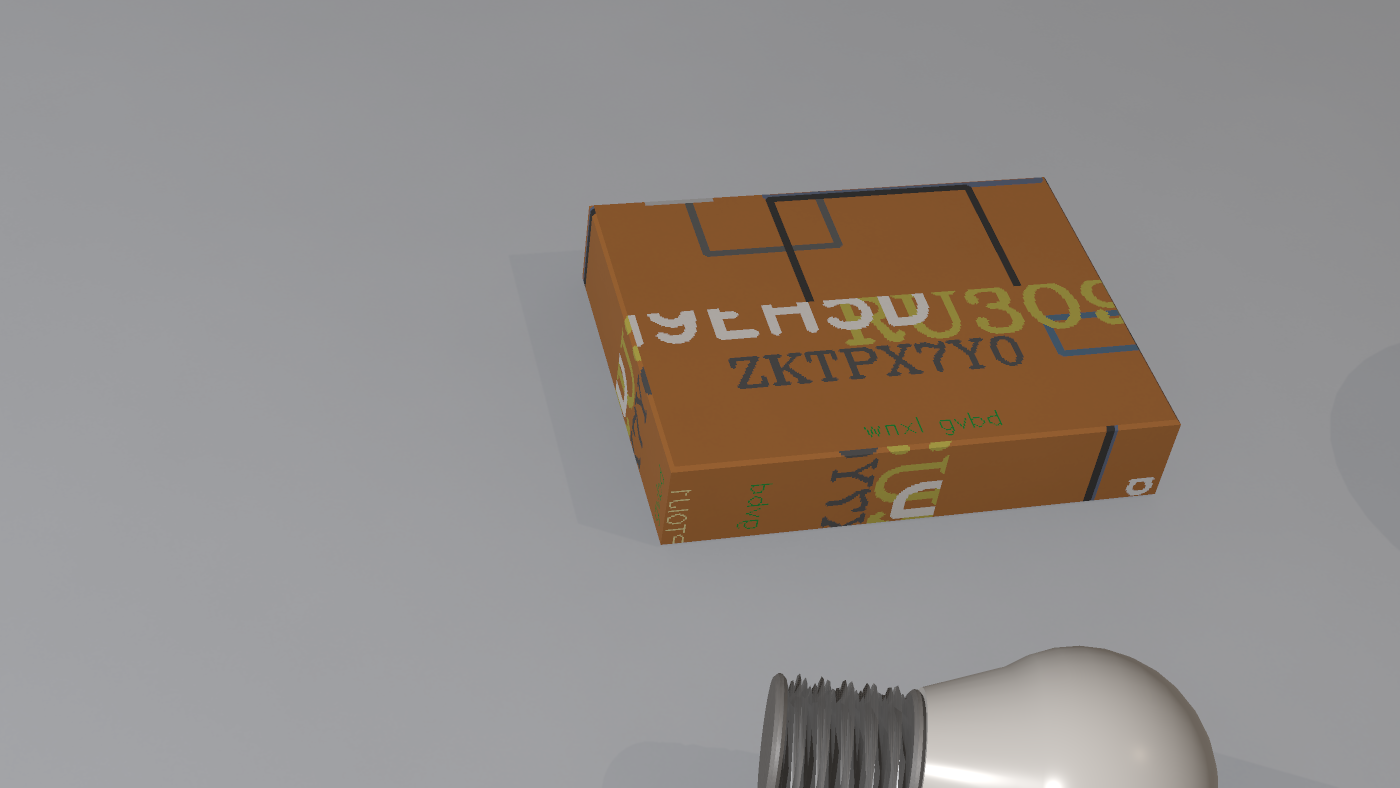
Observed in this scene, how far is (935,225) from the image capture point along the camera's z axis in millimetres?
477

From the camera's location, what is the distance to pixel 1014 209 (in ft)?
1.589

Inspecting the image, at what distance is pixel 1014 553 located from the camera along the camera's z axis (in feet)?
1.434

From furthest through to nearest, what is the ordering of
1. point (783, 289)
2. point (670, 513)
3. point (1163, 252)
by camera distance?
point (1163, 252) → point (783, 289) → point (670, 513)

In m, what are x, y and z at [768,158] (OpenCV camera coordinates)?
(0.017, -0.059, 0.526)

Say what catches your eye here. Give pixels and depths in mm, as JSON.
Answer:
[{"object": "box", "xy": [867, 358], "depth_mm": 442}]

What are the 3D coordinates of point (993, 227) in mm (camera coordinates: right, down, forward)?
(67, -38, 478)

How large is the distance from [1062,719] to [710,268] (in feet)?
0.483

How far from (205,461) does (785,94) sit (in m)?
0.192

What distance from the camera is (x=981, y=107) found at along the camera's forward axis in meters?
0.552

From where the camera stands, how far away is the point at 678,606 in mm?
417

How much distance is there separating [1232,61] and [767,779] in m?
0.307

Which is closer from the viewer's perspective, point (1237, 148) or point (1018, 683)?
point (1018, 683)

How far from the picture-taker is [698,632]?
0.412 m

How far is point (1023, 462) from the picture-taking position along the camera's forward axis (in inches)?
17.14

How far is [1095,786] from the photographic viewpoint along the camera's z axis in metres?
0.344

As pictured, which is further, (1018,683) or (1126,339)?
(1126,339)

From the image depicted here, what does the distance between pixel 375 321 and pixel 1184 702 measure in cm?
20.1
